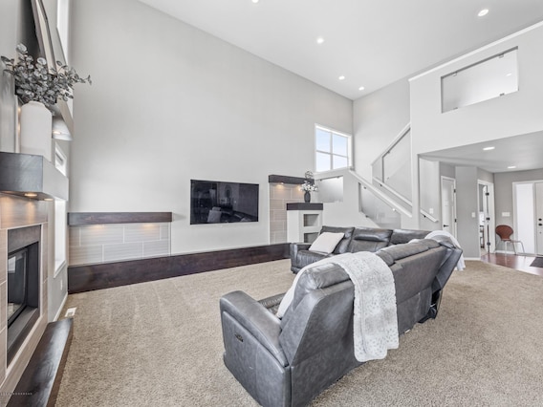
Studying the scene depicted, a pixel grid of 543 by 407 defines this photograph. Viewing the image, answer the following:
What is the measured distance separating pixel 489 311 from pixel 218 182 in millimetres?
4929

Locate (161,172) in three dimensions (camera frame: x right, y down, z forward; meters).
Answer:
(-2.09, -0.59, 4.95)

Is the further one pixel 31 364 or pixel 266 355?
pixel 31 364

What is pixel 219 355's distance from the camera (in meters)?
2.15

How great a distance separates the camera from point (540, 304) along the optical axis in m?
3.09

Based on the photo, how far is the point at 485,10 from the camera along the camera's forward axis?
477 cm

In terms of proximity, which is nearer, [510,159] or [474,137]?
[474,137]

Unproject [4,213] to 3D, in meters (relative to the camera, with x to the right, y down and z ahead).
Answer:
(-1.52, 0.06, 1.53)

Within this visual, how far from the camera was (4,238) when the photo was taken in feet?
5.00

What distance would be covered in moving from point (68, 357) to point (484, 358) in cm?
341

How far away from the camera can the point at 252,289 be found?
3.94 meters

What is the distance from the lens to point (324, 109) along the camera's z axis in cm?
800

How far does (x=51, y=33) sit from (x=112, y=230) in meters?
2.81

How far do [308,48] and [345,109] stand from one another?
306cm

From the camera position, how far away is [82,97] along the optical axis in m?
4.31

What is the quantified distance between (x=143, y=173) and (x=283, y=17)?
4.16 metres

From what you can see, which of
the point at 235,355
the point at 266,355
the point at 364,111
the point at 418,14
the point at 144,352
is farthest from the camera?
the point at 364,111

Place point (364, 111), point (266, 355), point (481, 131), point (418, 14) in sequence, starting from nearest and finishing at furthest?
1. point (266, 355)
2. point (481, 131)
3. point (418, 14)
4. point (364, 111)

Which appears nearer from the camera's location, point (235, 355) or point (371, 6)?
point (235, 355)

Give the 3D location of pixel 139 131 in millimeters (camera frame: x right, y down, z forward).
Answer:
(-2394, -1314, 4750)

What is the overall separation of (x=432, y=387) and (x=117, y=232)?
4.65 m

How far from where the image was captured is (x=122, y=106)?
462 centimetres

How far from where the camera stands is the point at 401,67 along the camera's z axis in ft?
22.4
